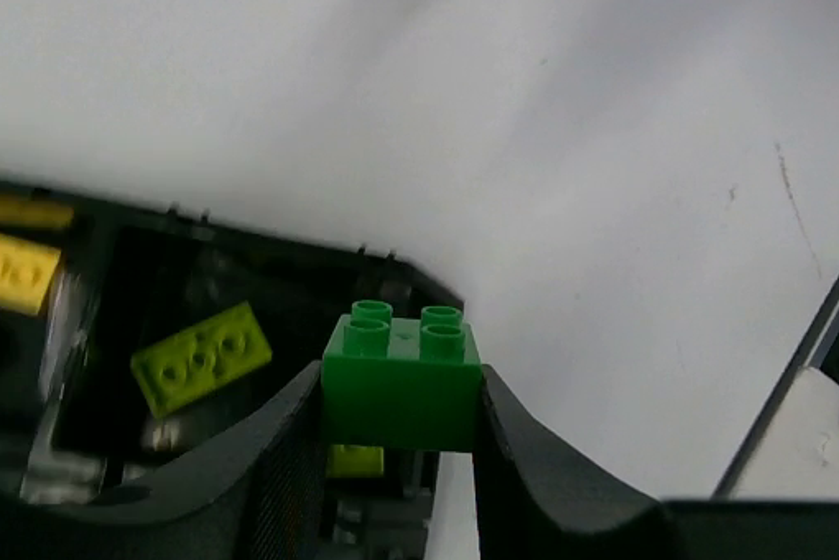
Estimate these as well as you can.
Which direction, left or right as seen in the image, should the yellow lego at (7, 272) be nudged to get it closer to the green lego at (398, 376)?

right

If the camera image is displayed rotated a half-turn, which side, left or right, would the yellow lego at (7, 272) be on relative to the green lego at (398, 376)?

right

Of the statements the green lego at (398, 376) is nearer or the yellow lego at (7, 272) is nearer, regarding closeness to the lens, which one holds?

the green lego is nearer

